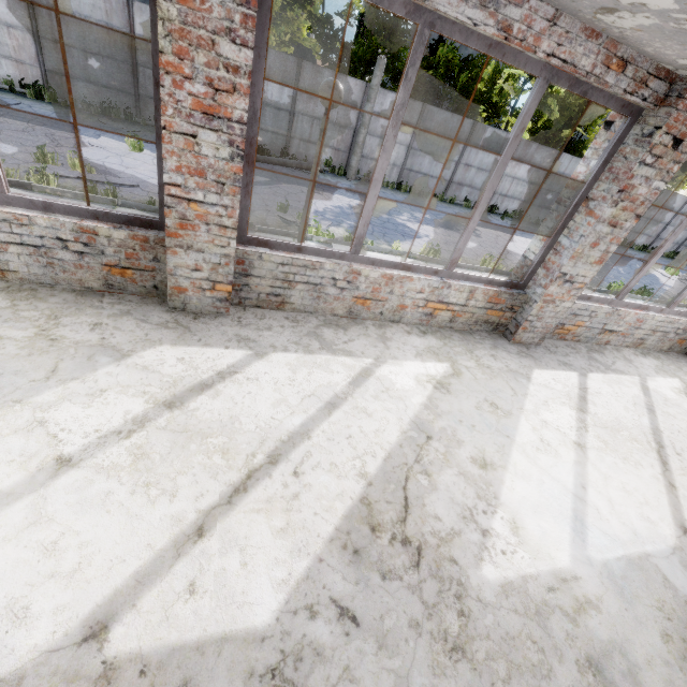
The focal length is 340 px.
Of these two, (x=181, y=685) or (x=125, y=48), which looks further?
(x=125, y=48)

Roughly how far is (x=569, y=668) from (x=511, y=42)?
4496mm

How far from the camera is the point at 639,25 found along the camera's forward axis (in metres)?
2.59

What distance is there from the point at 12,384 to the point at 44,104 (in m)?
15.7

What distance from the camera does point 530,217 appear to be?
20.5 meters

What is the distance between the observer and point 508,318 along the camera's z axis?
4984 millimetres

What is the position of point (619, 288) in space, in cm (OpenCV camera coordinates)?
(1057, -211, 1313)

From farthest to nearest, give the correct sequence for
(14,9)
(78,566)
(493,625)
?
(14,9), (493,625), (78,566)

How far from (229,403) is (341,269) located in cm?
194

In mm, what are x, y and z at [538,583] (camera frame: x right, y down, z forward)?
(1336, 1645, 2355)

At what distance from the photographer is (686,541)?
3002mm

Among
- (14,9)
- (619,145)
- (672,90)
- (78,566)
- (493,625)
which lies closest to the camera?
(78,566)

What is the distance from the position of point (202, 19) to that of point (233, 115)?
1.76ft

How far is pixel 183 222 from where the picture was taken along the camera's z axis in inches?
119

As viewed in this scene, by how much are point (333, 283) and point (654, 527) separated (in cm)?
380

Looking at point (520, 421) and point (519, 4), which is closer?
point (519, 4)

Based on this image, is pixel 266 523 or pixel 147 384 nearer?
pixel 266 523

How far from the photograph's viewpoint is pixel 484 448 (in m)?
3.22

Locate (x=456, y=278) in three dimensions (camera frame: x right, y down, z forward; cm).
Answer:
(147, -84, 447)

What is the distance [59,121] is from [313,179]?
12.0 meters

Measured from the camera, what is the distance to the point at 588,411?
4180 millimetres

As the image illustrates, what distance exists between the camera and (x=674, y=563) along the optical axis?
2.79m

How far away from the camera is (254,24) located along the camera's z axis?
233 centimetres
